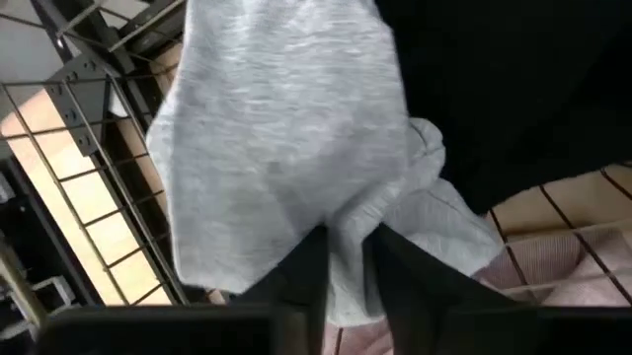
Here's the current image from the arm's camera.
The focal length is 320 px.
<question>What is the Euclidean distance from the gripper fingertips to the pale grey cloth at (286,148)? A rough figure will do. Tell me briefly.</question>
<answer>Measured at the fingertips, my distance to the pale grey cloth at (286,148) is 4 cm.</answer>
